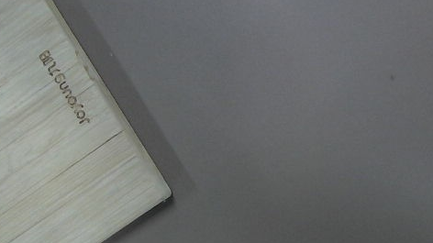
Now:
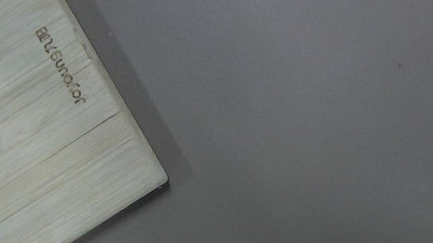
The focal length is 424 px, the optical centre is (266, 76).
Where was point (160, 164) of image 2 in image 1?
[163, 179]
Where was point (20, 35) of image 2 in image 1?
[25, 59]
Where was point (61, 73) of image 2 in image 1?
[65, 95]
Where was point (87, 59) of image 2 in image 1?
[90, 80]
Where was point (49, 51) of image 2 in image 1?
[52, 74]
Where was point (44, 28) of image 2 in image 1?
[47, 52]
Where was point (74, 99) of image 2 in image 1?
[79, 119]
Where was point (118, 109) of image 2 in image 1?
[121, 128]
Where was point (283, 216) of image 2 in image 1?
[284, 226]
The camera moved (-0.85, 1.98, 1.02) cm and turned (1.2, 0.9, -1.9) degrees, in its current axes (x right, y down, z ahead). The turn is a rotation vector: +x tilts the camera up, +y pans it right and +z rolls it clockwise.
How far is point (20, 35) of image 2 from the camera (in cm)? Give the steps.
Same point in image 1: (25, 59)
Lens distortion: small
With the camera's turn undone = (25, 59) rotated by (-1.2, -0.9, 1.9) degrees = (17, 60)
Parallax in y = 60 - 35 = 25 px
Pixels from centre = 60 - 76 = -16 px
Depth = (focal length * move down - pixels from centre * move ahead) / parallax = (424 * 1.98 - (-16) * 1.02) / 25 = (839.52 - (-16.32)) / 25 = 855.84 / 25 = 34.2 cm
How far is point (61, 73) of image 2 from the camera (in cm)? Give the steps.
Same point in image 1: (65, 95)
Lens distortion: small
With the camera's turn undone = (65, 95) rotated by (-1.2, -0.9, 1.9) degrees = (56, 97)
Parallax in y = 97 - 73 = 24 px
Pixels from centre = 97 - 76 = 21 px
Depth = (focal length * move down - pixels from centre * move ahead) / parallax = (424 * 1.98 - 21 * 1.02) / 24 = (839.52 - 21.42) / 24 = 818.1 / 24 = 34.1 cm
